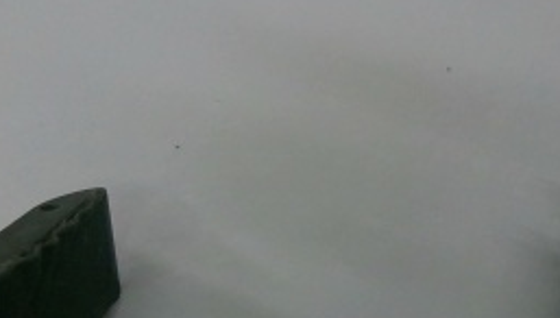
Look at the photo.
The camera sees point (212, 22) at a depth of 15.5cm.
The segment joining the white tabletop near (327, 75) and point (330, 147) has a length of 2.4cm.
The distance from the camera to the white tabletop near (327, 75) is 14.6cm.
